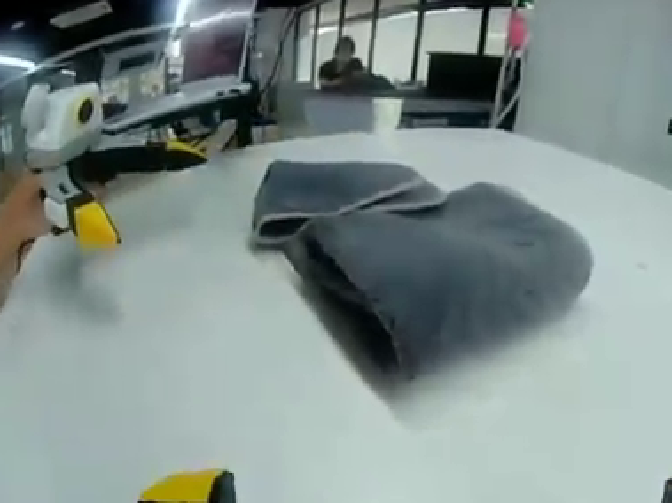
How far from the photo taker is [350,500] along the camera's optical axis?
12.8 cm

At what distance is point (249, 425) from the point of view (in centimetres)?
16.7

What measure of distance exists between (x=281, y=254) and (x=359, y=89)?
2.602 m

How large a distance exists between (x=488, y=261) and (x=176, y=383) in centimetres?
19.5

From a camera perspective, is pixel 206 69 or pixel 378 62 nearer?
pixel 206 69

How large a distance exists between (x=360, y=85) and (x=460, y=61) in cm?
132.6

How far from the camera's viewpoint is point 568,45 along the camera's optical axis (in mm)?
2001

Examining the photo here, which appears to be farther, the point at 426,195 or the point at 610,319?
the point at 426,195

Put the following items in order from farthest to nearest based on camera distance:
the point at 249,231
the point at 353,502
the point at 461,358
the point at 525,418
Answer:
the point at 249,231
the point at 461,358
the point at 525,418
the point at 353,502

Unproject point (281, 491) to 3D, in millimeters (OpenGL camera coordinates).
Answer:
(-29, -97, -134)

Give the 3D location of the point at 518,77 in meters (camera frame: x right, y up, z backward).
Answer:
(1.179, 1.295, -2.230)

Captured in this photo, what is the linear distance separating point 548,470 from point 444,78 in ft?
12.899

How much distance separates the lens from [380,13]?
4398 mm

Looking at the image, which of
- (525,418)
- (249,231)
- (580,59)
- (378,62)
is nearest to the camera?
(525,418)

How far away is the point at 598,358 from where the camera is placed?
184 mm

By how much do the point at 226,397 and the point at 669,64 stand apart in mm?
2746

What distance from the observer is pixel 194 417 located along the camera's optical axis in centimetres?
17.2

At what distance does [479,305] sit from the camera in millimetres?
188

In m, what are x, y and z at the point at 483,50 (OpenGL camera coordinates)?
(1.329, 2.131, -3.253)

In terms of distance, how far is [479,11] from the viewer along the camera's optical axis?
314.2 cm

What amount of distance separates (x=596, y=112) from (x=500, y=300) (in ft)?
8.609

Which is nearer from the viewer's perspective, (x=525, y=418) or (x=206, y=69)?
(x=525, y=418)

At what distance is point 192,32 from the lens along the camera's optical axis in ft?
2.025
